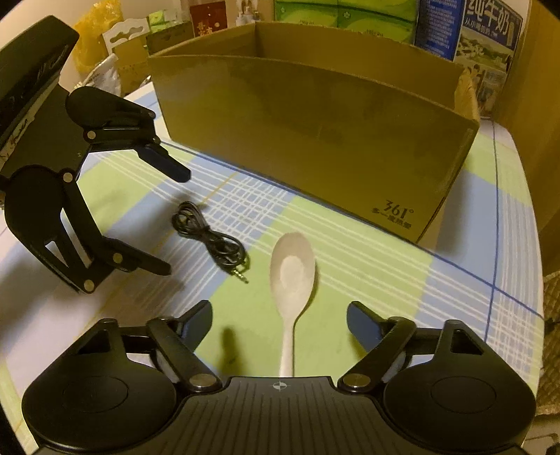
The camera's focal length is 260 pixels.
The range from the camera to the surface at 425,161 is 16 cm.
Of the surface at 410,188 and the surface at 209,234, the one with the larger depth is the surface at 209,234.
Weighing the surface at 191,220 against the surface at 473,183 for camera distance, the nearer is the surface at 191,220.
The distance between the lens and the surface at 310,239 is 23 cm.
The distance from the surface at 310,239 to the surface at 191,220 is 11 cm.
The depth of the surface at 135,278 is 21 cm.
